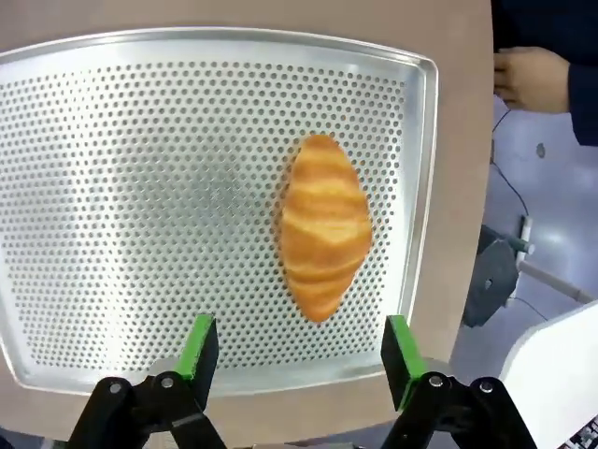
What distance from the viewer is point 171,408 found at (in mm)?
83

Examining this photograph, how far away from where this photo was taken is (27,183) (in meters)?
0.206

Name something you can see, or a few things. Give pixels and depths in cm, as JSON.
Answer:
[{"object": "croissant", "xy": [324, 227], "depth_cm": 22.6}]

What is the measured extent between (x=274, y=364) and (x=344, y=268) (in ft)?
0.417

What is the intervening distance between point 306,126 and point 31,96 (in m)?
0.225

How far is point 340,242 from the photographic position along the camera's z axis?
0.228 m

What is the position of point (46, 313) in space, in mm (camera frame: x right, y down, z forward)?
(-225, 74, 235)

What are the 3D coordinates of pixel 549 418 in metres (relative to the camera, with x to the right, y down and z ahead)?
(0.597, 0.448, 0.554)

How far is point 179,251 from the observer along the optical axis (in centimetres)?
25.5

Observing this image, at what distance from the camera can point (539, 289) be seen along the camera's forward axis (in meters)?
1.645

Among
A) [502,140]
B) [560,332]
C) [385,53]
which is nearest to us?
[385,53]

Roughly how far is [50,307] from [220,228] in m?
0.173

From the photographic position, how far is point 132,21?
0.649 feet

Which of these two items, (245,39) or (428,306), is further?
(428,306)

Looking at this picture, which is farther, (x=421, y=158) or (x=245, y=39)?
(x=421, y=158)

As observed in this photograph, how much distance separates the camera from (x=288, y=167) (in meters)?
0.260

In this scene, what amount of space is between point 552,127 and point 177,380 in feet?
6.703

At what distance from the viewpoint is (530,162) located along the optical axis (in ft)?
4.709
